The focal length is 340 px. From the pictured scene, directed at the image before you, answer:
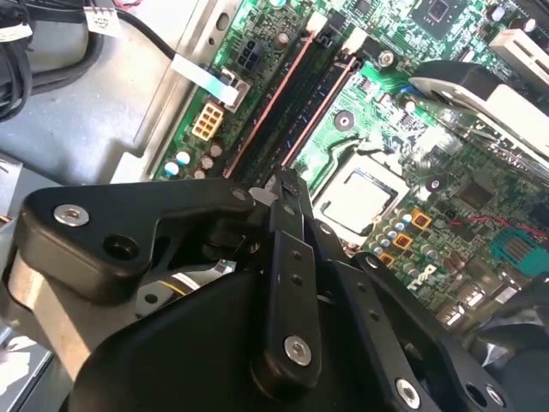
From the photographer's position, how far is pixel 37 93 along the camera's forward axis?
0.620 ft

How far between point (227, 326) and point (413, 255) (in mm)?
205

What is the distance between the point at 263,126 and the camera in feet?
0.60

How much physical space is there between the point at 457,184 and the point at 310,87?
0.12 metres

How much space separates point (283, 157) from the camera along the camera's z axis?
18.4 centimetres

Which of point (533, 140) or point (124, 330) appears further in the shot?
point (533, 140)

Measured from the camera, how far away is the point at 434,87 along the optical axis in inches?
5.85

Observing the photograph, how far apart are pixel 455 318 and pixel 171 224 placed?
0.26 m

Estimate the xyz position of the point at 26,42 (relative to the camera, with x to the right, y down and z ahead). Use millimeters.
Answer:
(-124, -82, 169)

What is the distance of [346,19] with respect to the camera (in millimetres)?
159

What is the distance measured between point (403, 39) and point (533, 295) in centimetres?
16.0

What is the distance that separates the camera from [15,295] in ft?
0.23

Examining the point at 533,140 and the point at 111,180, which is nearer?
the point at 533,140

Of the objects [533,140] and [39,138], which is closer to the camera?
[533,140]

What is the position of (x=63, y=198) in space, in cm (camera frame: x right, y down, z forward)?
(-4.5, -0.1, 7.3)

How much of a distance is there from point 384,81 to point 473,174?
8.8 cm

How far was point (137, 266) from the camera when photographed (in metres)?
0.07

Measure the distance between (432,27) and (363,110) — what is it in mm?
54

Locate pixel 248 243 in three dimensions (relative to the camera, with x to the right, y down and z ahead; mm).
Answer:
(-8, 13, 113)

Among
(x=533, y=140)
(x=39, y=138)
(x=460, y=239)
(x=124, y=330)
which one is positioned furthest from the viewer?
(x=460, y=239)

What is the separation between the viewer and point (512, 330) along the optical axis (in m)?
0.19

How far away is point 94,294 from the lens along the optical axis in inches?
2.58

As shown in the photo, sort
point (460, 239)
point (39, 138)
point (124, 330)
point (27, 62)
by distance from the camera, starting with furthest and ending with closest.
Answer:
1. point (460, 239)
2. point (39, 138)
3. point (27, 62)
4. point (124, 330)
